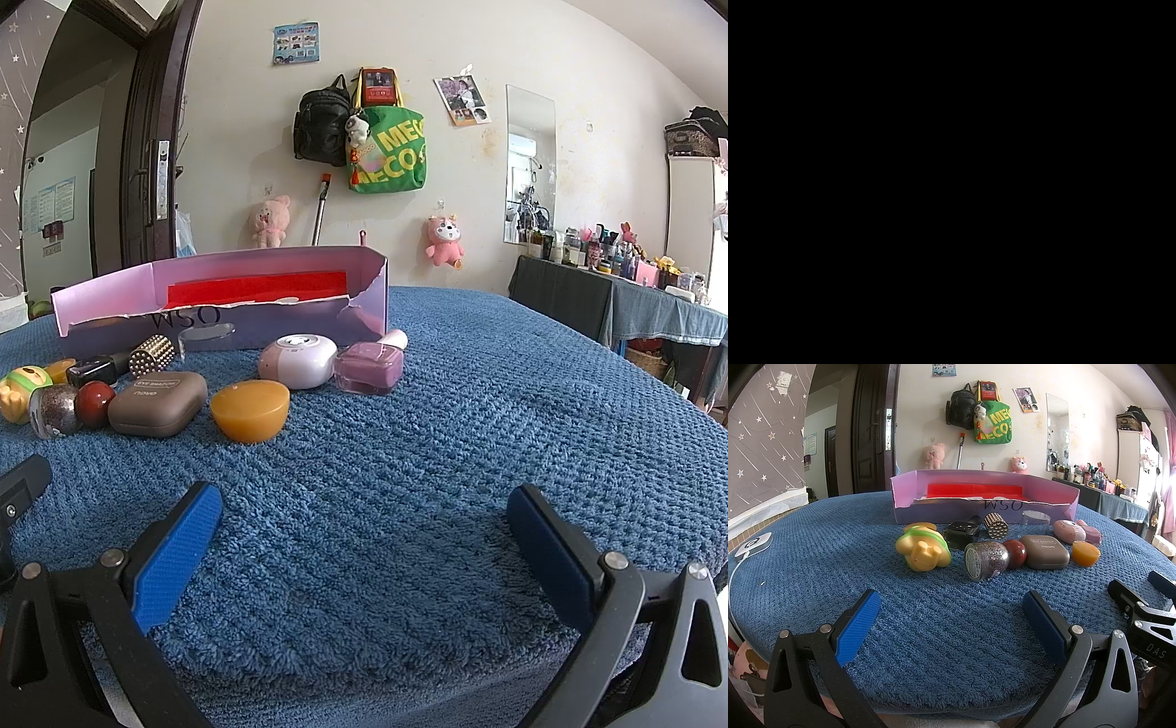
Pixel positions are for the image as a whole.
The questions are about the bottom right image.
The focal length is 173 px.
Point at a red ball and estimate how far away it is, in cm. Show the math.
Position in the image: (1016, 553)
Edge pixels: (1013, 539), (1018, 568)
Apparent size = sqrt((1018 - 1013)^2 + (568 - 539)^2) = 29 px
Physical size ≈ 2.6 cm
Depth = focal length * physical size / apparent size = 173 * 2.6 / 29 = 15.5 cm
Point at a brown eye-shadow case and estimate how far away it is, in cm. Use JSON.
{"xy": [1045, 551], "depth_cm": 14.4}
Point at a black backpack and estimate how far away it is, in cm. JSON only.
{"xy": [960, 405], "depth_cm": 99.3}
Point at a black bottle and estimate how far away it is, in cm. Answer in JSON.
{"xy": [961, 533], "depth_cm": 17.6}
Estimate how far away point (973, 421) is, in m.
1.106
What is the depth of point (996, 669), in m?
0.068
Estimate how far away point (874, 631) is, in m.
0.088
